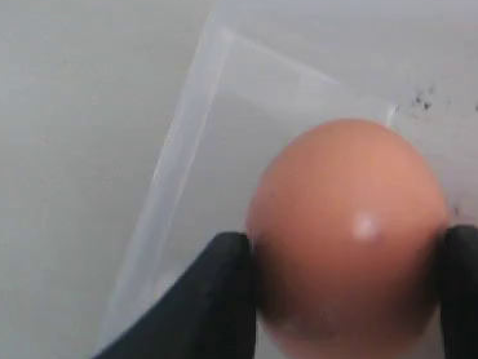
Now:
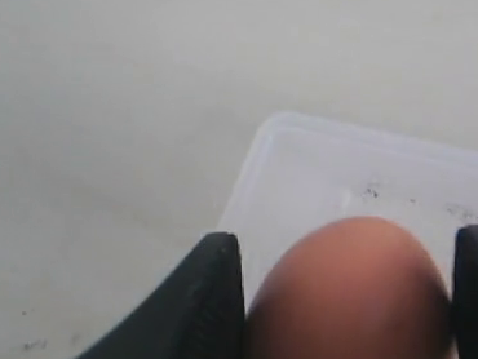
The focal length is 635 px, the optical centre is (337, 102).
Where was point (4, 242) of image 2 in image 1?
[65, 297]
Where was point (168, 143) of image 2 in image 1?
[209, 165]
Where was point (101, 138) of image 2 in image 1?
[146, 164]
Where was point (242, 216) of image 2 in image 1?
hidden
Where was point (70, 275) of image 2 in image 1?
hidden
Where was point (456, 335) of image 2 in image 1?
on the gripper
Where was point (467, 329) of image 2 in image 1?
on the gripper
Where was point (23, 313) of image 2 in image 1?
out of view
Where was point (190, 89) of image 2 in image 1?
[229, 90]
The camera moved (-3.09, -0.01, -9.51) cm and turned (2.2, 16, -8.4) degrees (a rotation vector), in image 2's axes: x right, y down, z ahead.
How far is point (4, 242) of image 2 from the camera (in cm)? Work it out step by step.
Match in image 1: (65, 297)
Lens distortion: small
Without the rotation = (65, 297) rotated by (-2.2, -16, 8.4) degrees = (-222, 300)
Disparity in x = -222 - 4 = -226 px
Pixels from centre = -222 - 337 = -559 px
Depth = (focal length × move right - pixels from centre × move ahead) / disparity = (635 × (-3.09) - (-559) × (-9.51)) / (-226) = (-1962.15 - 5316.09) / (-226) = -7278.24 / (-226) = 32.2 cm
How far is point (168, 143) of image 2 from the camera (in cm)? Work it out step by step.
Match in image 1: (209, 165)
Lens distortion: small
Without the rotation = (209, 165) rotated by (-2.2, -16, 8.4) degrees = (-4, 162)
Disparity in x = -4 - 168 = -172 px
Pixels from centre = -4 - 337 = -341 px
Depth = (focal length × move right - pixels from centre × move ahead) / disparity = (635 × (-3.09) - (-341) × (-9.51)) / (-172) = (-1962.15 - 3242.91) / (-172) = -5205.06 / (-172) = 30.3 cm
